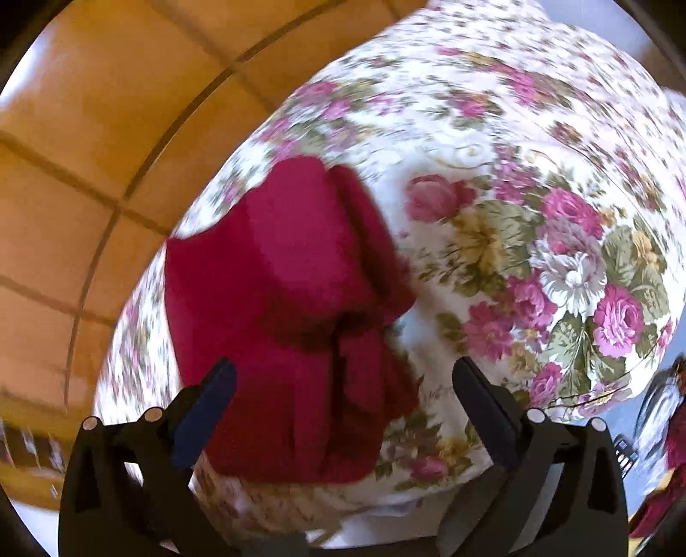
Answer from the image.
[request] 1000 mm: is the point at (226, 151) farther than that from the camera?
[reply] no
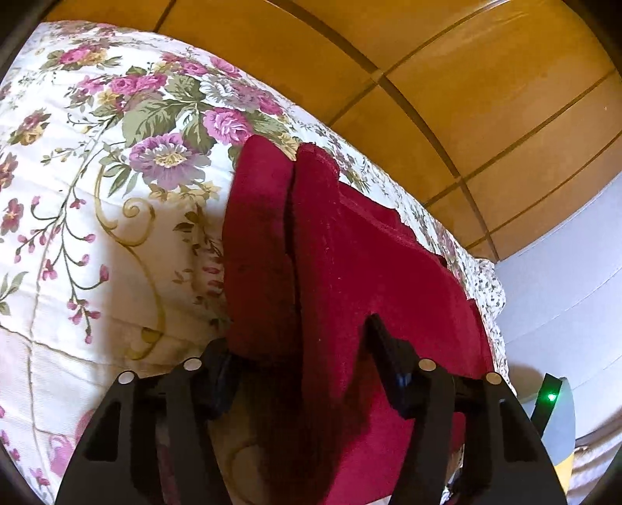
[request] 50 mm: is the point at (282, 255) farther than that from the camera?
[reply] yes
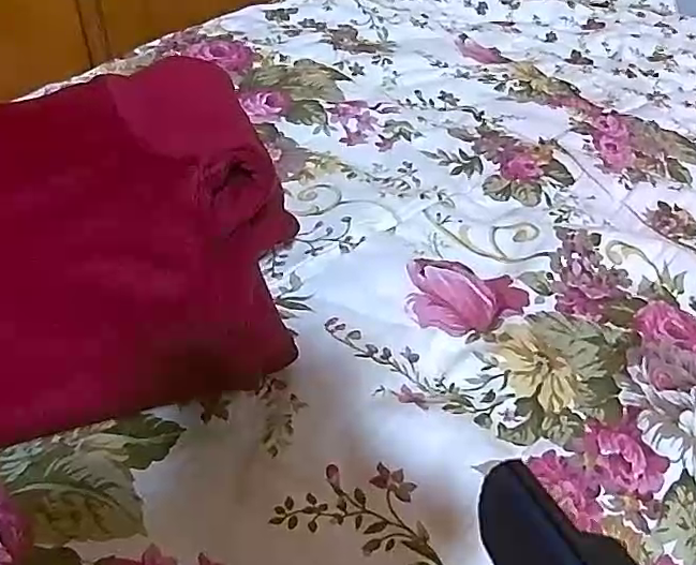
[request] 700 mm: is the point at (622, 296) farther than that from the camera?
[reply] no
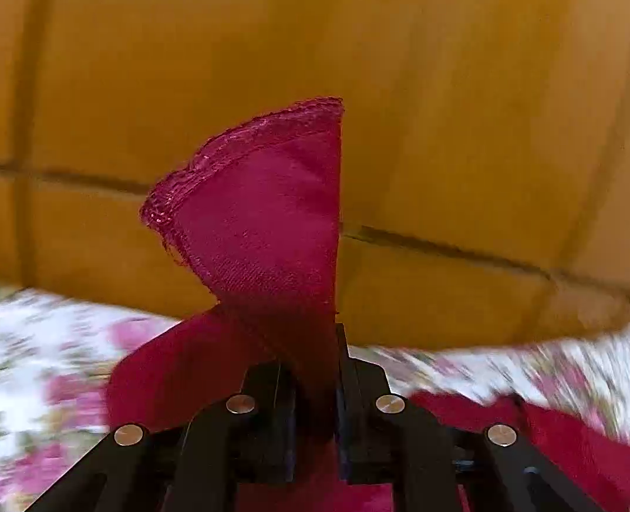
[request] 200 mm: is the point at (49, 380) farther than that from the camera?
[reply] yes
